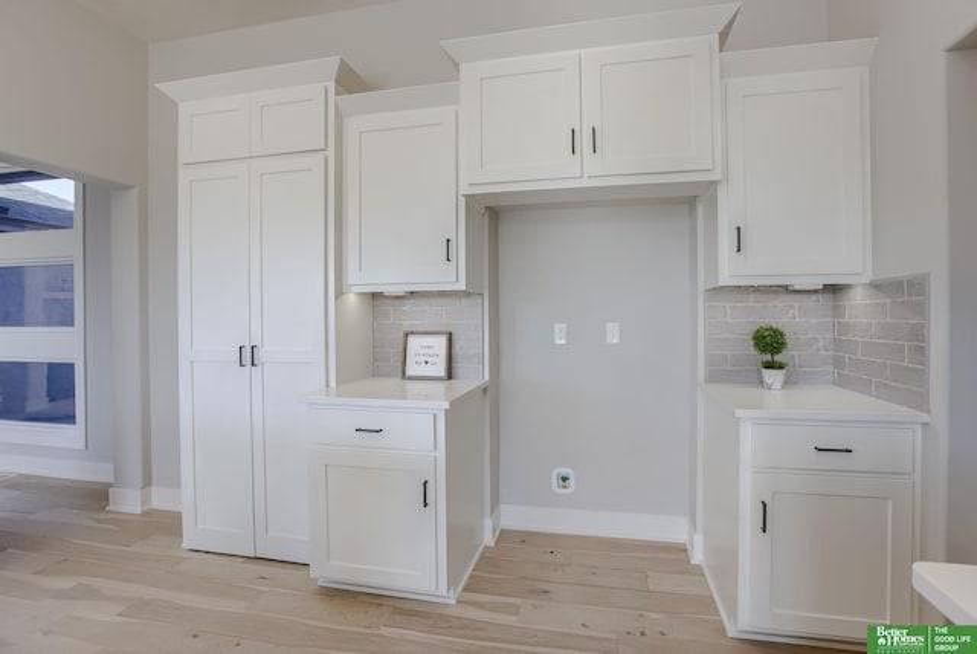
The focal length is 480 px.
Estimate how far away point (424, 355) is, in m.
2.703
